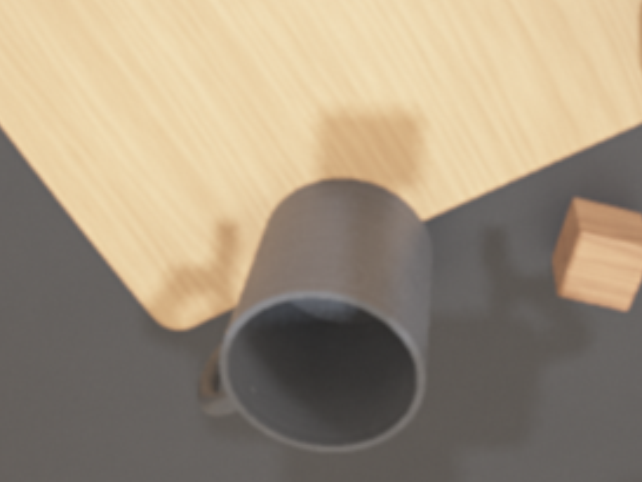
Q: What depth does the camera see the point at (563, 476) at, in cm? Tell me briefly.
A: The point at (563, 476) sits about 49.7 cm away.
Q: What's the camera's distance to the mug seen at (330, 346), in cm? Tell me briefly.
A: 43.7 cm or so.
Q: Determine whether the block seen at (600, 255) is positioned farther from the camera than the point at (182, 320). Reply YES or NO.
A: NO.
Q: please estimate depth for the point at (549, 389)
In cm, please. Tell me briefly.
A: 46.5 cm, roughly.
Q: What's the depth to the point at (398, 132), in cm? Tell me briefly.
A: That's 40.1 cm.
